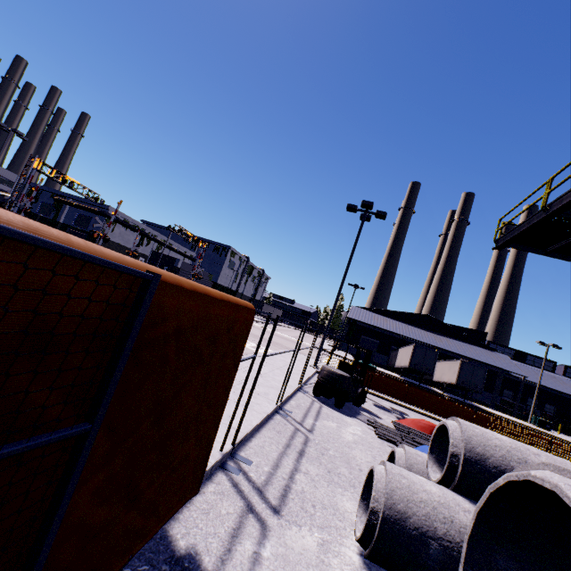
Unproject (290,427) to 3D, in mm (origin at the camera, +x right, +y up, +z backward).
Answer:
(111, -3211, -6441)

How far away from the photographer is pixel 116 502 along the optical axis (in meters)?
1.65

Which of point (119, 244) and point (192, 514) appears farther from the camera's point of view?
point (119, 244)

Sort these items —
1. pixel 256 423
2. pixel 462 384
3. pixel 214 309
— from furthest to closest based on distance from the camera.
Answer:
pixel 462 384 → pixel 256 423 → pixel 214 309

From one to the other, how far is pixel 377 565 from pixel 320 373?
6855mm

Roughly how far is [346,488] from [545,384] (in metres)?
54.4

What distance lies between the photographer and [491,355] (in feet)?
137

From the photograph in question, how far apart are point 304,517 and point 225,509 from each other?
1.06 m

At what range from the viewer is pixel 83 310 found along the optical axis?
41.3 inches

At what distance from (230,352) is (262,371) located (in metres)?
8.21

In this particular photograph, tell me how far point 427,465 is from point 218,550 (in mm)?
3203

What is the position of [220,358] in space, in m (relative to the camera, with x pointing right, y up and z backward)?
(-0.57, -0.64, -2.53)

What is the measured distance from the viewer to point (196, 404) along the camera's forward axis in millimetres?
2309

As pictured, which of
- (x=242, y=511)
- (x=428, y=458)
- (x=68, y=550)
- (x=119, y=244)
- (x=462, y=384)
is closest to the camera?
(x=68, y=550)

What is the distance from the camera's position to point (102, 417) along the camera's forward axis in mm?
1212

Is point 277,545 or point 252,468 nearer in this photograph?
point 277,545

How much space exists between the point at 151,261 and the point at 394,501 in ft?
233

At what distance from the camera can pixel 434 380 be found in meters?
37.7

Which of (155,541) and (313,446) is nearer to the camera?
(155,541)

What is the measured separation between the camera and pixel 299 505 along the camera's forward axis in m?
3.82

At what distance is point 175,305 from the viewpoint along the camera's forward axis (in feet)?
5.28

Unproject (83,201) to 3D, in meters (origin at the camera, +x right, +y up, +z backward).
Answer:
(-38.22, 15.95, -54.00)

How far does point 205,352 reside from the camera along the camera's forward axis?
218 cm
